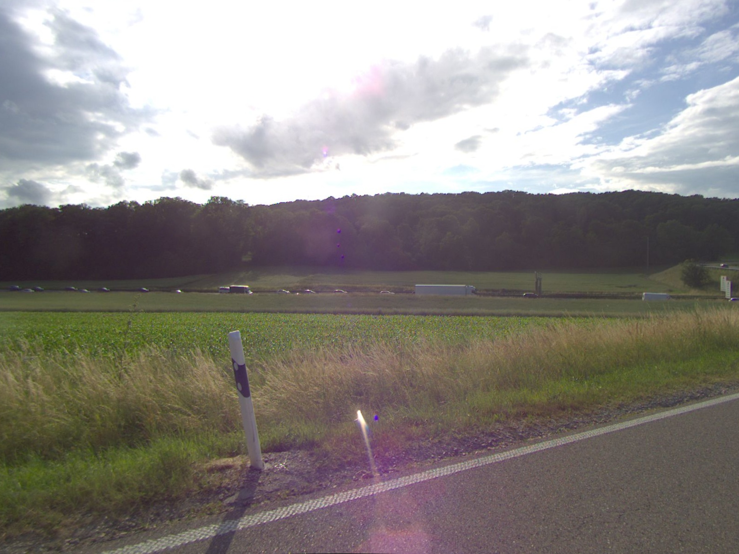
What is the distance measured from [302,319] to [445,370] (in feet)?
93.0

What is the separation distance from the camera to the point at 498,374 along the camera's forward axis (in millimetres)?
7604

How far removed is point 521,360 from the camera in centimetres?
791

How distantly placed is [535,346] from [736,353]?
14.7 feet

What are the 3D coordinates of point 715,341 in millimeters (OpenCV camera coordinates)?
(8250, 1478, 11317)

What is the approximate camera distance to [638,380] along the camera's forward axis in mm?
6974

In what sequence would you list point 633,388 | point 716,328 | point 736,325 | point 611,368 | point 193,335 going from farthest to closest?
point 193,335, point 736,325, point 716,328, point 611,368, point 633,388

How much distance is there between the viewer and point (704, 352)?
32.2 ft

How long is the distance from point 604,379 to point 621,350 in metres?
2.77

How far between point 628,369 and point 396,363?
4.05 m

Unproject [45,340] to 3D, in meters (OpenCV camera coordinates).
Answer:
(-13.33, 2.52, 18.01)

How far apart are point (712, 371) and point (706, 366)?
32cm

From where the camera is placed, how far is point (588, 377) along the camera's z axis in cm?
720

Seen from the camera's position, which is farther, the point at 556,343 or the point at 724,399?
the point at 556,343

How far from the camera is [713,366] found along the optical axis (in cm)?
839

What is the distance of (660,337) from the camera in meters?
10.4

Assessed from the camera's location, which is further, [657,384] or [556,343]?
[556,343]

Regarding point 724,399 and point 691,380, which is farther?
point 691,380

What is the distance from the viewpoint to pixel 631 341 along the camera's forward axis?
975 centimetres

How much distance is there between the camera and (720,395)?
248 inches

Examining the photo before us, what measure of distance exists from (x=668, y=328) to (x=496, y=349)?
535 centimetres

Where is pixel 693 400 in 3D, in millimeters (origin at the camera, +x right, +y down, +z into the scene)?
(4124, 1517, 6006)

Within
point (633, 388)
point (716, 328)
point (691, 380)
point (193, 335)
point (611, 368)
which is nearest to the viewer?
point (633, 388)
